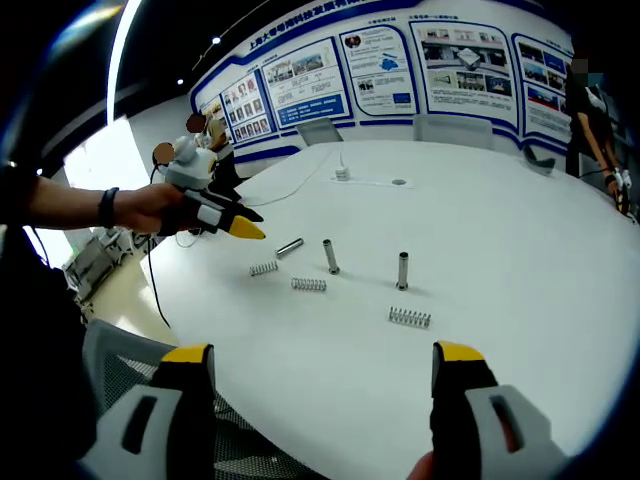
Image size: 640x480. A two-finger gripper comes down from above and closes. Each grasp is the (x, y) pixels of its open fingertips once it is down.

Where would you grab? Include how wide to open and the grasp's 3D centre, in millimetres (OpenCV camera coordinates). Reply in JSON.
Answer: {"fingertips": [[383, 312], [435, 323]], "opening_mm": 67, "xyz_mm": [101, 84, 226]}

